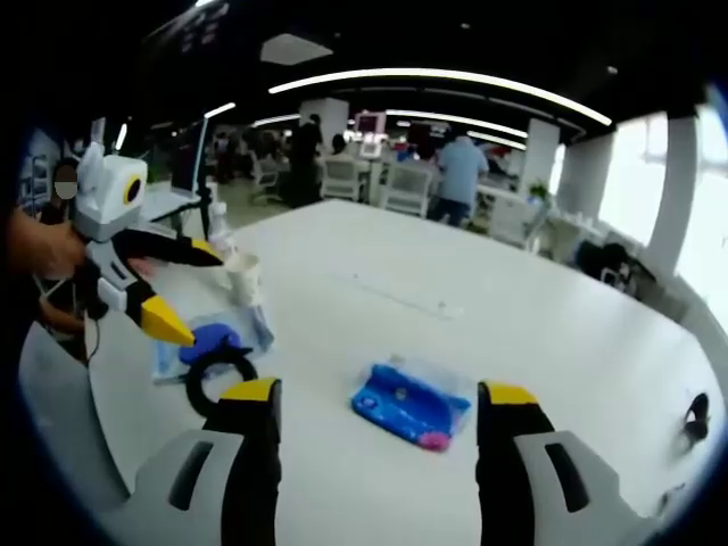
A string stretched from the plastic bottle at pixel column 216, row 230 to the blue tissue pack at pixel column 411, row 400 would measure 17.5 in.
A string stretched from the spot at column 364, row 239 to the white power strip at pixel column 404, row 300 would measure 12.5 in.
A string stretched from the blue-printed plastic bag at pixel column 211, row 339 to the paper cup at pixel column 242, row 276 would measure 4.7 in.
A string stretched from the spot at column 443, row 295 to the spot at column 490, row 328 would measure 5.1 in.
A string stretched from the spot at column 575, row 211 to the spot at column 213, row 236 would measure 215.6 in.
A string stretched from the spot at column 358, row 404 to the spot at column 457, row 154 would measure 102.1 in.
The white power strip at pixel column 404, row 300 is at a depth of 18.8 in.
